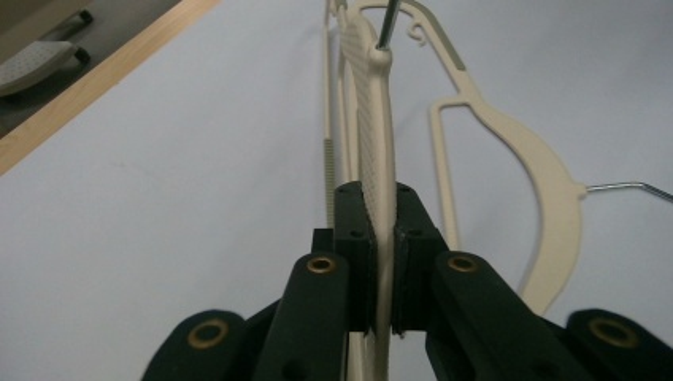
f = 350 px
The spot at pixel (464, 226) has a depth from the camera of 190 mm.
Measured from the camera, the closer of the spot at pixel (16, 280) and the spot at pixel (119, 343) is the spot at pixel (119, 343).
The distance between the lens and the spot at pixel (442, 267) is 70 mm.
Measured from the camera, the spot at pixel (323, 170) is 228 mm away.
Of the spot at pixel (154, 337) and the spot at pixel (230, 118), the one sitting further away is the spot at pixel (230, 118).
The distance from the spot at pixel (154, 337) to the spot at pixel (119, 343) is 23 mm.
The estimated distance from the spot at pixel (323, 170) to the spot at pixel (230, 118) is 97 mm.
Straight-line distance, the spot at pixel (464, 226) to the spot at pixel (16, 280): 301 mm.
